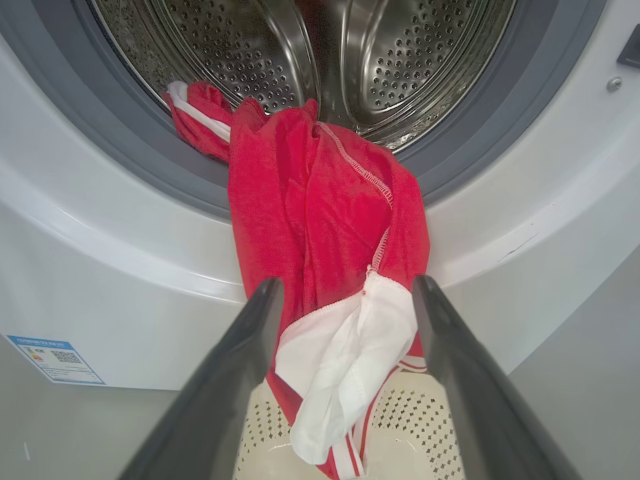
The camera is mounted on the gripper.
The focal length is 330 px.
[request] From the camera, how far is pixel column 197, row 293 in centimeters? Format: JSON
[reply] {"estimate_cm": 29.7}
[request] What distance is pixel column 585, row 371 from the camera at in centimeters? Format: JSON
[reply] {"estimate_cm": 53.1}
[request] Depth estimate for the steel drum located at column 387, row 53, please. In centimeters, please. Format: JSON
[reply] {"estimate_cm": 48.1}
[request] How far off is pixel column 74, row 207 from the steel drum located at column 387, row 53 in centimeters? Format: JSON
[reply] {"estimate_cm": 44.0}
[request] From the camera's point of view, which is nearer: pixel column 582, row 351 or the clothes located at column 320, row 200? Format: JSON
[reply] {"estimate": "clothes located at column 320, row 200"}
